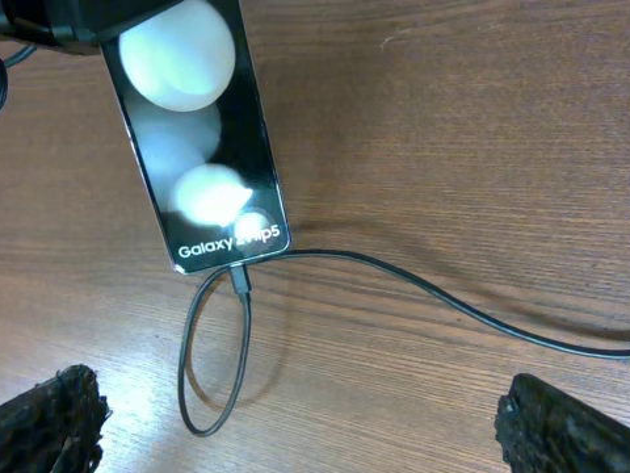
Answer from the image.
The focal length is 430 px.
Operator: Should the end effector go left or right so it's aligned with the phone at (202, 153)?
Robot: left
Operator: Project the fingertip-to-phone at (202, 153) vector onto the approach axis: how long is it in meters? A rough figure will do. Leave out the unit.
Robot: 0.14
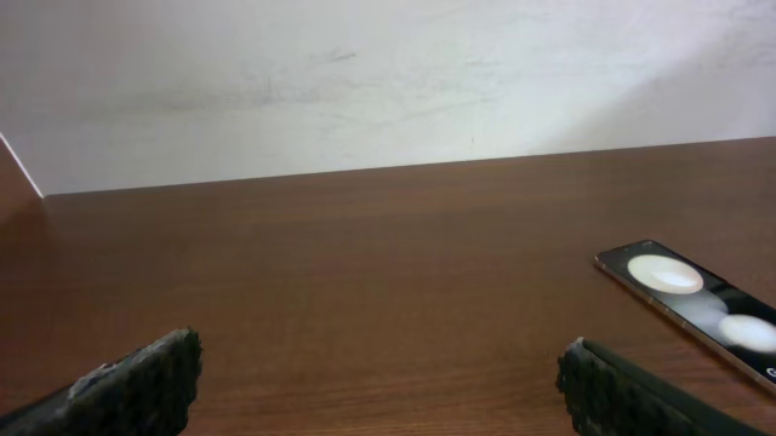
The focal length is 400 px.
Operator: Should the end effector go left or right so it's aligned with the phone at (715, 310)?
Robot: right
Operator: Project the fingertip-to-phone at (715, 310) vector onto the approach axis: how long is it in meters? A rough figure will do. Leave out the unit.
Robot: 0.17
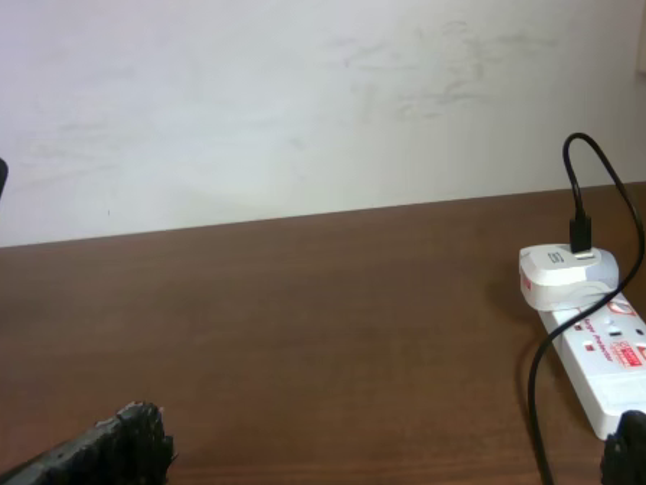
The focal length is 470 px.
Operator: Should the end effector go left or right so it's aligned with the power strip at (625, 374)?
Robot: right
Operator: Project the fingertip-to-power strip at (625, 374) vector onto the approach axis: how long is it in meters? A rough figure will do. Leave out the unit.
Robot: 0.16
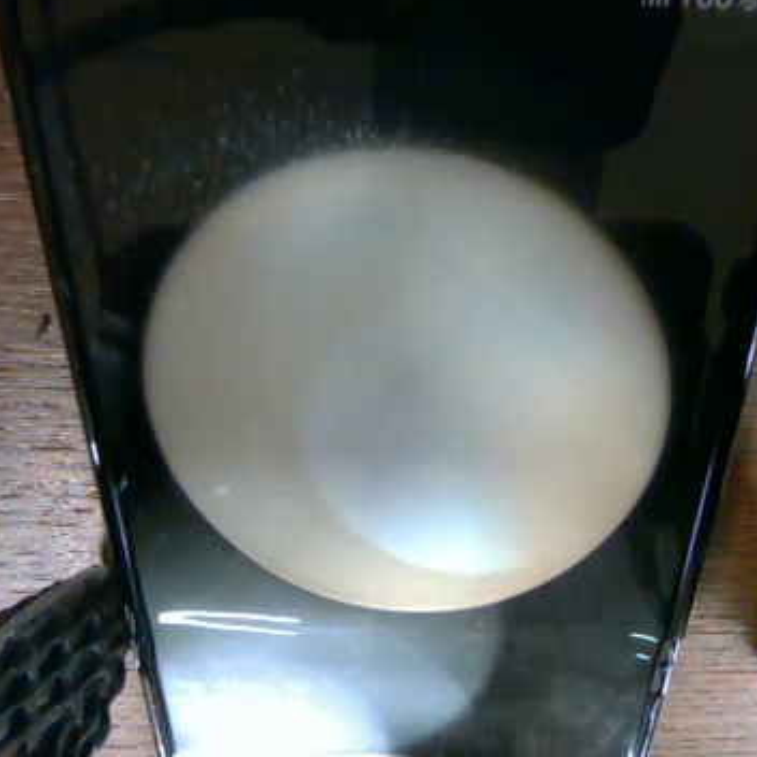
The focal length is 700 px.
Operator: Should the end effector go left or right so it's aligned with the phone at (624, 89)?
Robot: right
